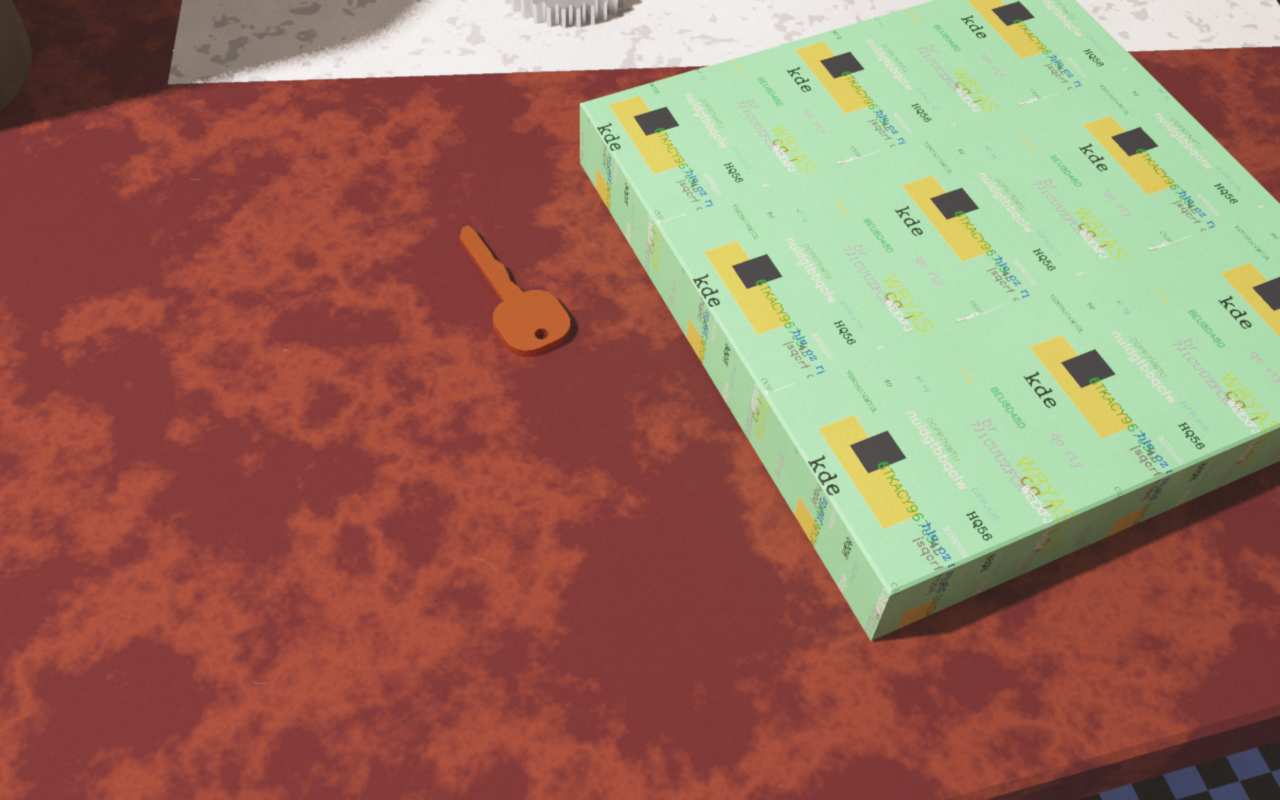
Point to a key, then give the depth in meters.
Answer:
[518, 306], 0.375 meters

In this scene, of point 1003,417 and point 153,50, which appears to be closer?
point 1003,417

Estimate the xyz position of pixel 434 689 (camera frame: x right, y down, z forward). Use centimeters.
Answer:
(-4.9, 6.9, 31.1)

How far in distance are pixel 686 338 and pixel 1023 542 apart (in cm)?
11.2

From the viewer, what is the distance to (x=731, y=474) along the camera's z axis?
1.143 ft

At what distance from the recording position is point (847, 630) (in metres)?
0.323

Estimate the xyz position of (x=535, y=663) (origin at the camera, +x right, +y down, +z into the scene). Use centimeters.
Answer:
(-2.5, 6.3, 31.6)

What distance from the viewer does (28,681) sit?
0.309 m

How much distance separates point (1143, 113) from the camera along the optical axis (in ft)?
1.299

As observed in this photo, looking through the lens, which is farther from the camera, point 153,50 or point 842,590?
point 153,50

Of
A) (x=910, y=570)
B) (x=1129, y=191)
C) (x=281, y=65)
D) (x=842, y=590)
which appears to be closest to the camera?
(x=910, y=570)

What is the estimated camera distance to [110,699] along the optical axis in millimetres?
307

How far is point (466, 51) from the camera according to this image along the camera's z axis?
0.441 m

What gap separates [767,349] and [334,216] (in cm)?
14.4

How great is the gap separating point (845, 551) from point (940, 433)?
3.9 centimetres

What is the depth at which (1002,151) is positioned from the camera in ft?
1.262

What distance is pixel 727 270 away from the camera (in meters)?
0.355

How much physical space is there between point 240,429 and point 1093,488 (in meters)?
0.220
